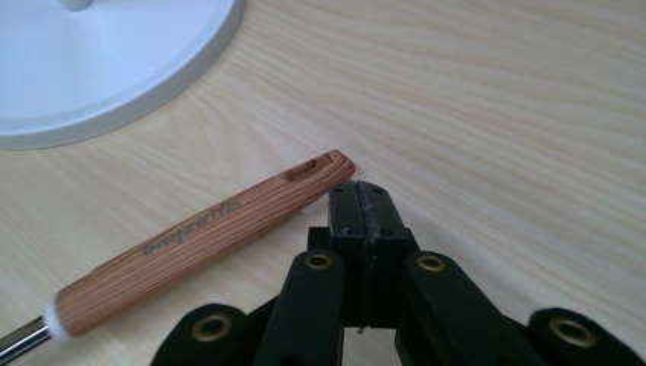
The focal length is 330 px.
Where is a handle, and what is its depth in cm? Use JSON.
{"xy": [166, 258], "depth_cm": 12.2}
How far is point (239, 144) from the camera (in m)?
0.165
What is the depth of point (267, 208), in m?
0.132
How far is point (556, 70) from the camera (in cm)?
16.9
